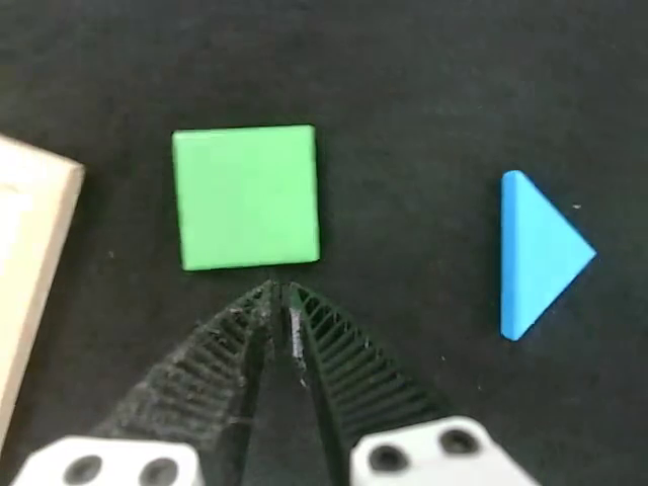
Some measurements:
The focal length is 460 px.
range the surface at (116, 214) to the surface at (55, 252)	0.019 meters.
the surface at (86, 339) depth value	0.131 meters.
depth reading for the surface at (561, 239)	0.129 meters.
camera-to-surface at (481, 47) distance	0.130 meters.
